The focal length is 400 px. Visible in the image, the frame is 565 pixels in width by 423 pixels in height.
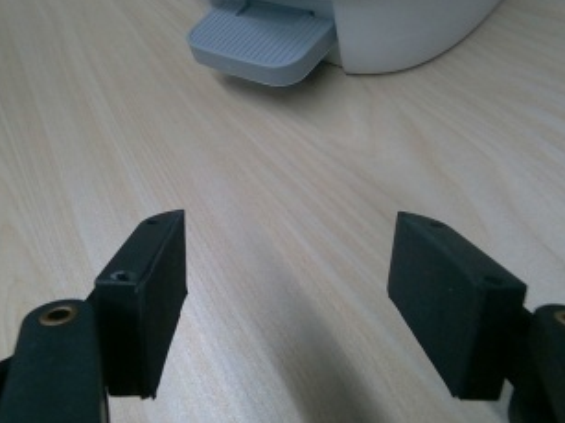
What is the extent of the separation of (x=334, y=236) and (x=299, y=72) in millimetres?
71

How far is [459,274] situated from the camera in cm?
7.6

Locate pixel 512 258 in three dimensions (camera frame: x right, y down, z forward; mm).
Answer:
(76, 16, 139)

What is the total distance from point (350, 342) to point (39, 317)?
0.323ft

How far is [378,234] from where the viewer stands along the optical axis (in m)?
0.152

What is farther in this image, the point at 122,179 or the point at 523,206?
the point at 122,179

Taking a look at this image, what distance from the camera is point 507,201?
150mm

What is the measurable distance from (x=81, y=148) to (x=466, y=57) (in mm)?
198

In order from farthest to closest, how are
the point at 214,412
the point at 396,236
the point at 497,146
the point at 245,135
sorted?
the point at 245,135 > the point at 497,146 > the point at 214,412 > the point at 396,236

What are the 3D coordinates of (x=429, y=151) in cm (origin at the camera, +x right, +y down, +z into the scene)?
(5.9, -2.4, 16.7)

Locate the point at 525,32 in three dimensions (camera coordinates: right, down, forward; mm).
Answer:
(110, -82, 190)

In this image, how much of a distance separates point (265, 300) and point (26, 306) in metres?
0.108

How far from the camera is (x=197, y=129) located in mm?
200

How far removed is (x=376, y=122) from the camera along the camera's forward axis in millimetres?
180

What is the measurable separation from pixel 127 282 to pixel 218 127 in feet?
0.465

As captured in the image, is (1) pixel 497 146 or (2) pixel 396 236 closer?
(2) pixel 396 236

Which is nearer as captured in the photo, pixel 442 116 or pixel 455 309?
pixel 455 309

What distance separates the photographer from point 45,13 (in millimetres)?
302

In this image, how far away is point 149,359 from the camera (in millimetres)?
71

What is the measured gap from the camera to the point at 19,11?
31.4 cm

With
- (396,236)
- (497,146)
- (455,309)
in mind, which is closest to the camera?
(455,309)

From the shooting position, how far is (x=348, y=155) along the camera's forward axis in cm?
17.4

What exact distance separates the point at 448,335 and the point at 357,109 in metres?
0.128
